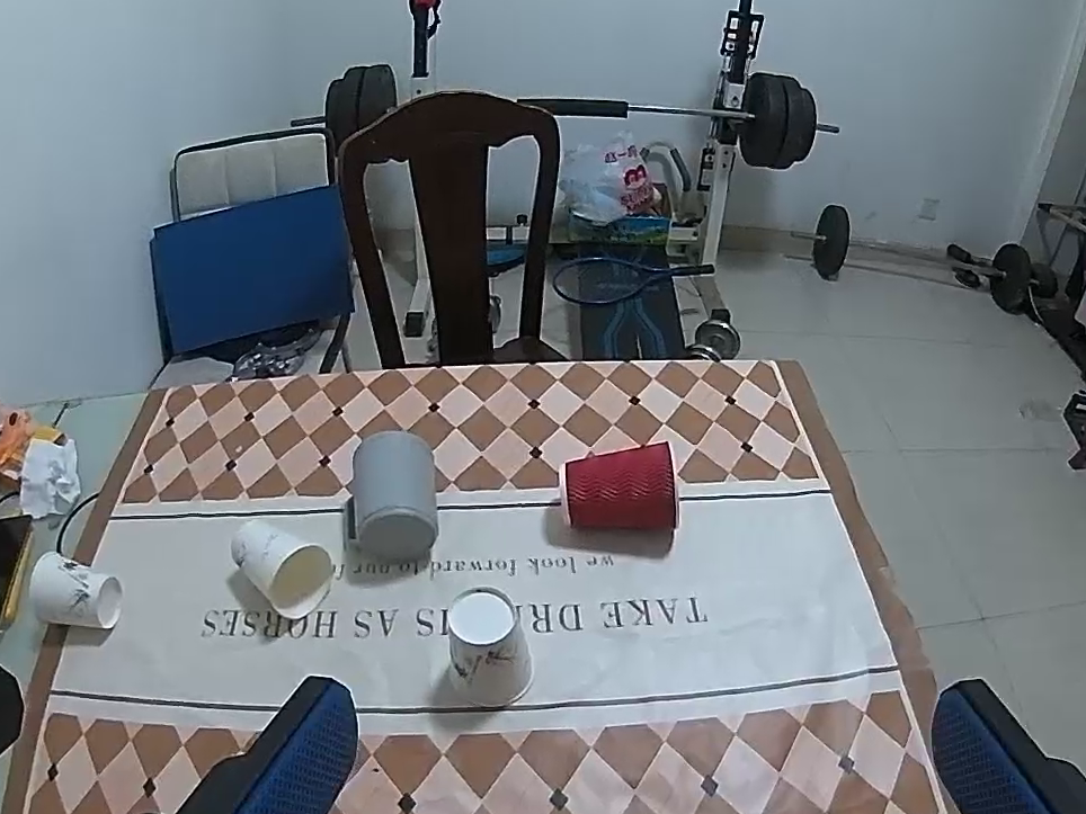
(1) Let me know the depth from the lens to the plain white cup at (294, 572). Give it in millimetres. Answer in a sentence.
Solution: Along the camera's viewing axis, the plain white cup at (294, 572) is 559 millimetres out.
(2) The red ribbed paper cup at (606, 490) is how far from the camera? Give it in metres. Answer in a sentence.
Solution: The distance between the lens and the red ribbed paper cup at (606, 490) is 0.644 metres.
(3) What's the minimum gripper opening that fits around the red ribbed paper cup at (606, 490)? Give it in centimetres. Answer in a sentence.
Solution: The red ribbed paper cup at (606, 490) is approximately 7.3 centimetres in width.
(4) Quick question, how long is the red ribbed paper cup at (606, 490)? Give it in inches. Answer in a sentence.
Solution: Measured end to end, the red ribbed paper cup at (606, 490) is approximately 4.1 inches.
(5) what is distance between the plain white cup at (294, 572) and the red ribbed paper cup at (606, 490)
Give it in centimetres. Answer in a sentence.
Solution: A straight line from the plain white cup at (294, 572) to the red ribbed paper cup at (606, 490) would be 29.8 centimetres long.
